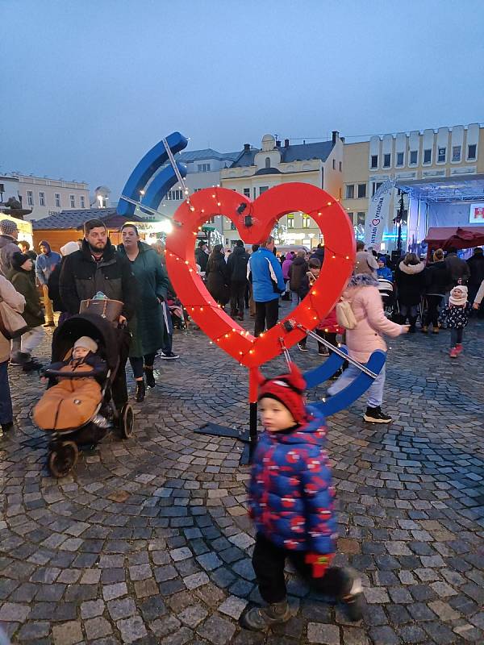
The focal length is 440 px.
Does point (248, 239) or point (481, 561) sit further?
point (248, 239)

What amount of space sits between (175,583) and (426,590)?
143 centimetres

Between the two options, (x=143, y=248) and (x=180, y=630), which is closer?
(x=180, y=630)

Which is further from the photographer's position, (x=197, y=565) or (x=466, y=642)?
(x=197, y=565)

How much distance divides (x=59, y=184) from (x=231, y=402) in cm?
6789

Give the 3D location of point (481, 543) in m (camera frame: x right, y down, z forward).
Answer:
(1.58, 1.45, 2.88)

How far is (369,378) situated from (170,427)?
2174 millimetres

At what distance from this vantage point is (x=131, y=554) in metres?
2.80

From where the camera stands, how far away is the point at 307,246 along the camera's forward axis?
4097cm

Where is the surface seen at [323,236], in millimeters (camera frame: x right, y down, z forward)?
(731, -767, 3900)

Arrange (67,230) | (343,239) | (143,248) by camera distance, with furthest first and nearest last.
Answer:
(67,230)
(143,248)
(343,239)

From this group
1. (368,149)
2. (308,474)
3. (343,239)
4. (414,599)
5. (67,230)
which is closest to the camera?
(308,474)

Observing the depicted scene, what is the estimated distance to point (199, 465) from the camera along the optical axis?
3924 millimetres

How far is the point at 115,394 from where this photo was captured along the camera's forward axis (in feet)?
15.1

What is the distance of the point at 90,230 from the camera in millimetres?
4539

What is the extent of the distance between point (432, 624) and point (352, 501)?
1.11 m

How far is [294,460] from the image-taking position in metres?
1.96

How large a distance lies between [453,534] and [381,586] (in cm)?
78

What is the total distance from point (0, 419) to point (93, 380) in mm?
1474

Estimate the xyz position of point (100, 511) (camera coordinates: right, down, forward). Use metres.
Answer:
(-1.05, 1.41, 3.25)

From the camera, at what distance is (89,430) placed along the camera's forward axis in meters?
3.88

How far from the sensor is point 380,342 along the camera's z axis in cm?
465

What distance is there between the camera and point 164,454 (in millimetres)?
4145
